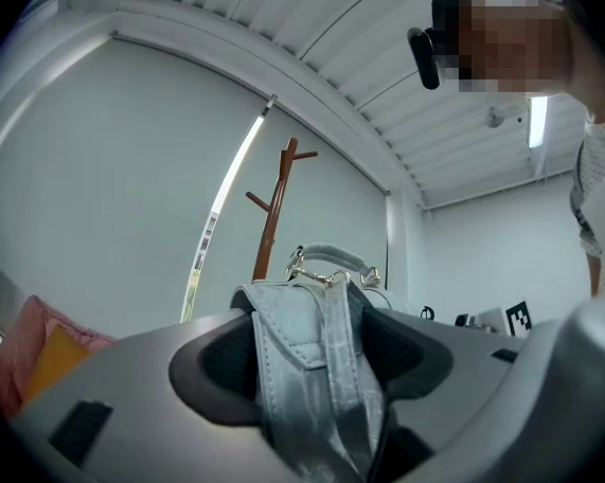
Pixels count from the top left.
Prompt: What's the range from the camera to the coat rack seen at column 274, row 212 in cm? Return JSON.
Response: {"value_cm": 44.2}

Prompt: What's the camera's distance to pixel column 438, row 251 in cm? Return JSON.
Response: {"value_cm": 210.2}

Prompt: If I'm looking through this camera, how far away is pixel column 327, row 186 in cm? Return JSON.
Response: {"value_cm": 128.9}

Prompt: How far off is pixel column 288, row 247 from the coat rack seen at column 274, row 212 in cm? Return JSON.
Response: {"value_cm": 54.4}

Prompt: Measure pixel column 429, row 159 to pixel column 231, row 149, straight line. Report lengths in cm. Return JSON.
Response: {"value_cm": 234.3}

Prompt: Distance of pixel column 429, row 159 from the lens in cm? Return JSON.
Response: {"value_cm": 161.9}

Prompt: whether pixel column 231, row 149 is farther from the viewer than pixel column 312, row 323
Return JSON.
Response: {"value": true}

Prompt: what is distance between pixel column 327, row 186 and pixel column 443, row 129
Report lengths in cm. Return JSON.
Response: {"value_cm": 157.5}

